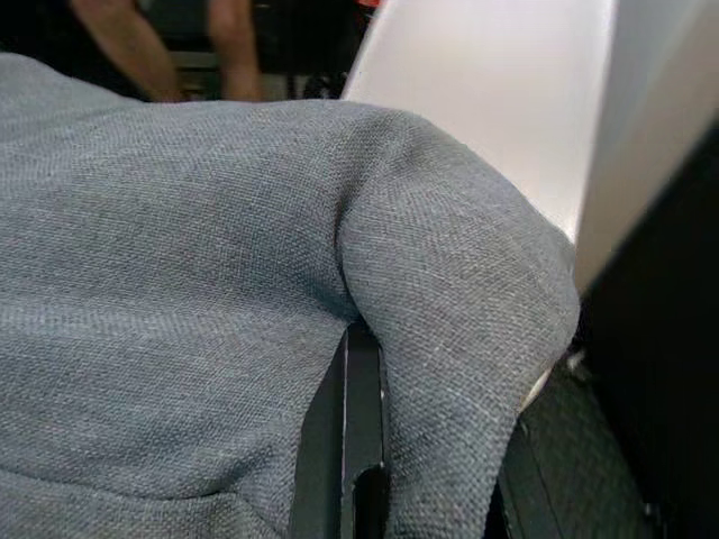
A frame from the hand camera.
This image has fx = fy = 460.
- What distance is the surface at (455, 389) from the camera at, in m? Digits only.
= 0.071
- Which object lies further away from the lens, the surface at (334, 133) or the surface at (129, 468)?
= surface at (334, 133)
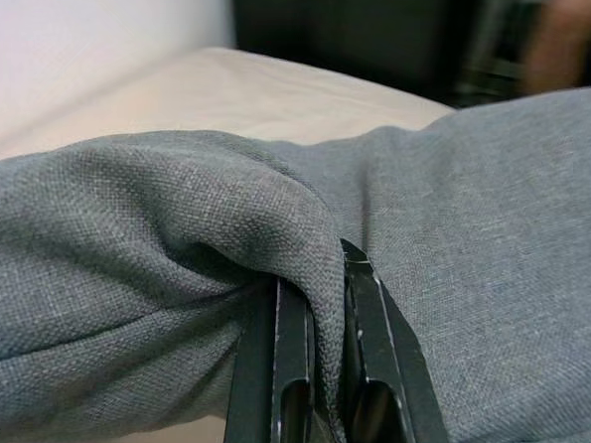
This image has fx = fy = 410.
- What distance is the surface at (212, 133) from the camera at, in m? Digits only.
= 0.120
- Which object lies further away from the lens, the surface at (25, 269) or the surface at (441, 162)?
= surface at (441, 162)
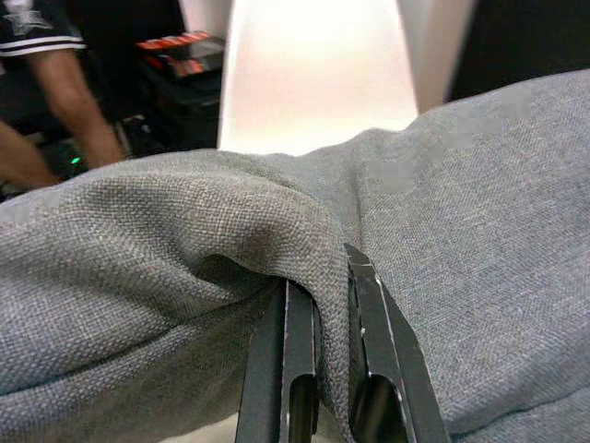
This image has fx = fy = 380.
- What distance is the surface at (155, 308) from the camera at, in m? Digits only.
= 0.087
- Which object lies further away from the lens, the surface at (490, 222) or the surface at (23, 346)?
= surface at (490, 222)
